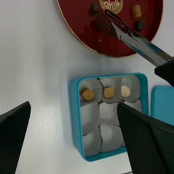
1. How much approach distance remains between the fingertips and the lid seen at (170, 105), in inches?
6.2 inches
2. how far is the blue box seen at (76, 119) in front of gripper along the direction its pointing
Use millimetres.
65 millimetres
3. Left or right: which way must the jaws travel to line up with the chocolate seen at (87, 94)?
right
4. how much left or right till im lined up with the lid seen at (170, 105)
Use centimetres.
right by 30.2 centimetres
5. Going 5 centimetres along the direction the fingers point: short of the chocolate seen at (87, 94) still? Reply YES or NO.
YES
